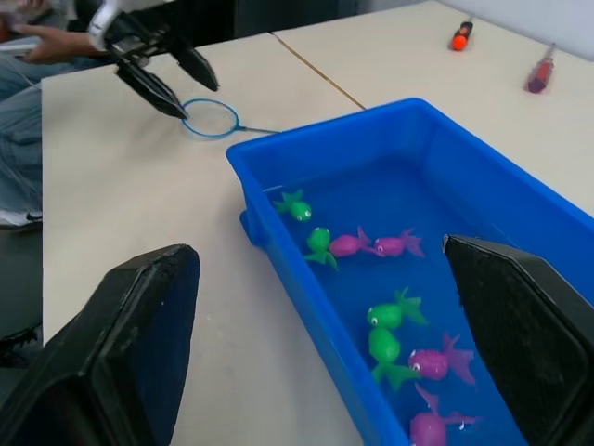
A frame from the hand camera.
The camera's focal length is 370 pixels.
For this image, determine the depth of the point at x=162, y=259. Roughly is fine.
Approx. 79 mm.
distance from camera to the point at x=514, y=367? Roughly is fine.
Approx. 70 mm.
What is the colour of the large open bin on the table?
Bright blue.
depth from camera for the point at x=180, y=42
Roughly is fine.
Approx. 361 mm.
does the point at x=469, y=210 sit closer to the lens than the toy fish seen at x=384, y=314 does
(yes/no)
No.
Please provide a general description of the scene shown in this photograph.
An open plastic bin holding several small toy fish rests on a pale tabletop, with the black fingers of a gripper visible in the foreground. Another gripper is near a small hoop with a handle at the upper left, where part of a person can also be seen. Two small objects with thin shafts lie towards the far side of the table.
